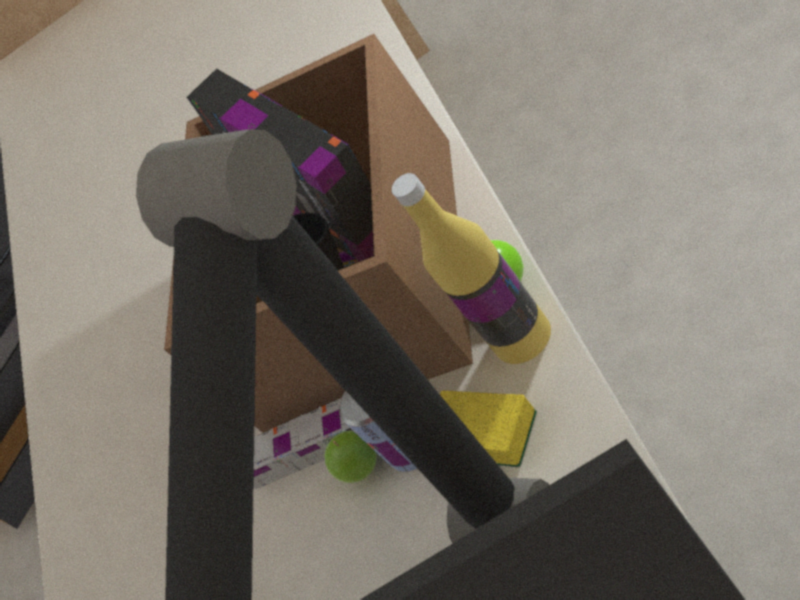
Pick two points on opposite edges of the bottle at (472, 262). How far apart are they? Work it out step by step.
True size ≈ 7.3 cm
Endpoints: (442, 287), (493, 246)
Apparent size = sqrt((493 - 442)^2 + (287 - 246)^2) = 65 px
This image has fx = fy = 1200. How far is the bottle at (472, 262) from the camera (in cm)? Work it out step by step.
Depth = focal length * true size / apparent size = 1200 * 7.3 / 65 = 134.8 cm
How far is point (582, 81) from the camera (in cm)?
257.4
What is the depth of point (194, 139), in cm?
86.5
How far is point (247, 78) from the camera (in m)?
2.076
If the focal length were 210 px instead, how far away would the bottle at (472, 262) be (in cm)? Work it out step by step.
Depth = focal length * true size / apparent size = 210 * 7.3 / 65 = 23.6 cm
